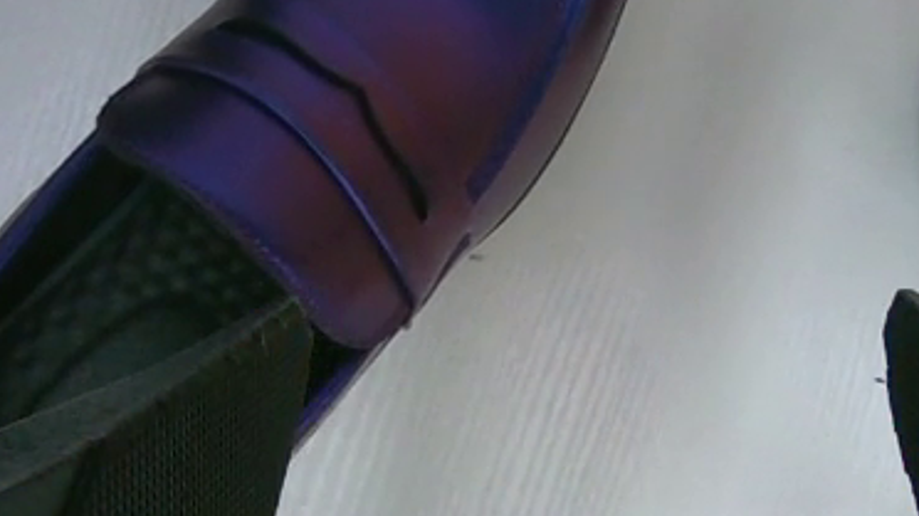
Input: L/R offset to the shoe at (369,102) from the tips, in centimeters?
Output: 5.1 cm to the left
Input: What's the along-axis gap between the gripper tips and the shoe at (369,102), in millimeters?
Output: approx. 78 mm
